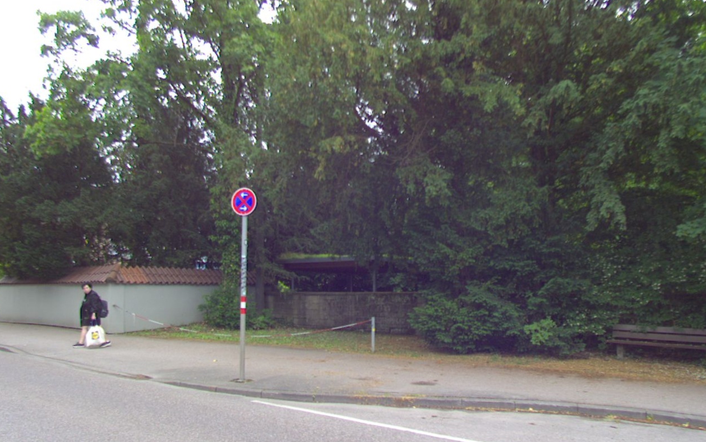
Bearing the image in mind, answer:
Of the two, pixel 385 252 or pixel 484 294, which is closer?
pixel 484 294

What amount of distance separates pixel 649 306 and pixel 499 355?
311cm

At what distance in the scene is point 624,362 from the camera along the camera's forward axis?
34.2ft

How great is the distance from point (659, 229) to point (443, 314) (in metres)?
5.32

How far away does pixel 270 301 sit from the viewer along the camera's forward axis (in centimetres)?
2081

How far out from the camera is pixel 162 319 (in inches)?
688

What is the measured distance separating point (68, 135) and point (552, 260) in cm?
1351

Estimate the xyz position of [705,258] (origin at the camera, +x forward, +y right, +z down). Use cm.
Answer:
(1088, 680, 72)

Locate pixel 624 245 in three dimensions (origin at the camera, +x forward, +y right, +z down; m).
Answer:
(13.94, 6.72, 0.60)

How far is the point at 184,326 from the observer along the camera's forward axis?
17891 mm

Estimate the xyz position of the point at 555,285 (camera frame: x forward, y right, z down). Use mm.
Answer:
(11244, 4084, 1266)

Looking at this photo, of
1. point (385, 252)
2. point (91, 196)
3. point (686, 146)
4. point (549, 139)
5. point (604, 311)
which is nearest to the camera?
point (686, 146)

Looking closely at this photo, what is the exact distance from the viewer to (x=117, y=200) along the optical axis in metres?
20.1

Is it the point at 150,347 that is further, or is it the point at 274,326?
the point at 274,326

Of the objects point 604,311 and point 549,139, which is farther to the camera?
point 549,139

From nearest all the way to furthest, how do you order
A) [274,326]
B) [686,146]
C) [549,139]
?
[686,146] → [549,139] → [274,326]

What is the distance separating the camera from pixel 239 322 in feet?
58.4

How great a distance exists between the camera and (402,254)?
16215mm

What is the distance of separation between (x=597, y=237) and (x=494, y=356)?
4610 mm

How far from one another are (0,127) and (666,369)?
2009 cm

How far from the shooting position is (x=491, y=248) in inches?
520

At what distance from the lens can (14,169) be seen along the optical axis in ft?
59.5

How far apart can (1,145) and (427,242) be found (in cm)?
1558
